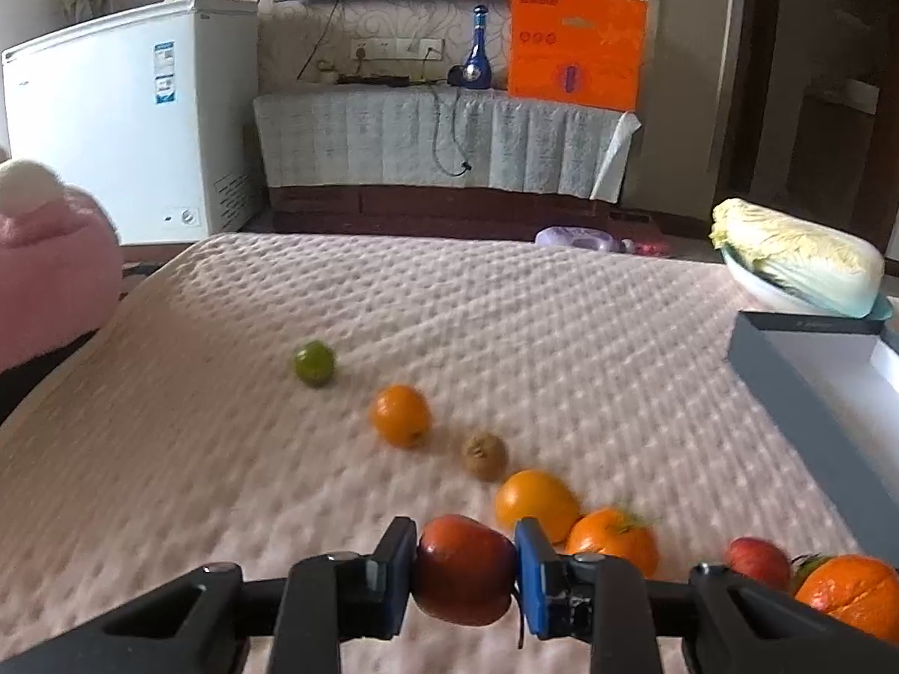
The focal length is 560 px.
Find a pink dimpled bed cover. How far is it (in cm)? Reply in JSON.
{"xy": [167, 470], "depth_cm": 26.9}
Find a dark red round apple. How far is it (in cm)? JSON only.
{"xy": [464, 567], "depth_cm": 13.5}
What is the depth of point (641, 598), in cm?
9.0
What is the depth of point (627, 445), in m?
0.32
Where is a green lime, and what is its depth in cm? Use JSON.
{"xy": [314, 362], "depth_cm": 33.5}
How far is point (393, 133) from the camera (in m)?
1.61
